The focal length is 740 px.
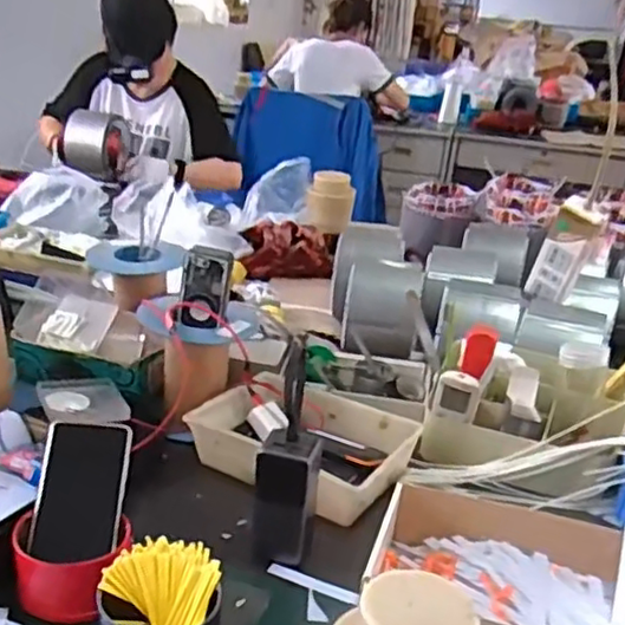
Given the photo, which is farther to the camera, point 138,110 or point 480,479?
point 138,110

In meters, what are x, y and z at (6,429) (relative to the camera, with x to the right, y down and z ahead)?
(-0.340, 0.131, 0.803)

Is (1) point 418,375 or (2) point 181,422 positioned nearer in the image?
(2) point 181,422

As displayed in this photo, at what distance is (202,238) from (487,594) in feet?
3.448

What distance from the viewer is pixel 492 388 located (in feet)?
3.104

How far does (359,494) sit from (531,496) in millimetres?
221

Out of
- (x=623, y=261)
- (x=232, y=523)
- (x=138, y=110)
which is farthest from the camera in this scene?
(x=138, y=110)

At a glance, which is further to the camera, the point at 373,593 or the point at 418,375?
the point at 418,375

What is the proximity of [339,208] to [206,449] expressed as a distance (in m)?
1.037

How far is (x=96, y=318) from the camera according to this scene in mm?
1009

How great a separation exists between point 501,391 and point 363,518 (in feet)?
0.861

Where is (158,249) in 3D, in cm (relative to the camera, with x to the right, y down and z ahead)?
(-23.9, -9.0, 118.0)

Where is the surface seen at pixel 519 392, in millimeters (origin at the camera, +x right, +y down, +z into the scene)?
(250, 101, 907)

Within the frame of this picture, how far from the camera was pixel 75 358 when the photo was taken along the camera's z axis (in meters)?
0.982

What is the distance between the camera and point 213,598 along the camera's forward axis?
575 millimetres

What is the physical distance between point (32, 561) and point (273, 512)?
0.745ft

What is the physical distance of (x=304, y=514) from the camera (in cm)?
70.3

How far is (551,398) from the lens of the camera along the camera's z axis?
956 millimetres

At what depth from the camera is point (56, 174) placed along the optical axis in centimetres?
160.1

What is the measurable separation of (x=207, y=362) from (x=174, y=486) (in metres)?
0.170

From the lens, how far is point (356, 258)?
122.1cm

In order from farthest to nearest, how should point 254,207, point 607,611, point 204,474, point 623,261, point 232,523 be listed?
1. point 254,207
2. point 623,261
3. point 204,474
4. point 232,523
5. point 607,611

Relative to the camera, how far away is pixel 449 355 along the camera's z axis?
0.994 meters
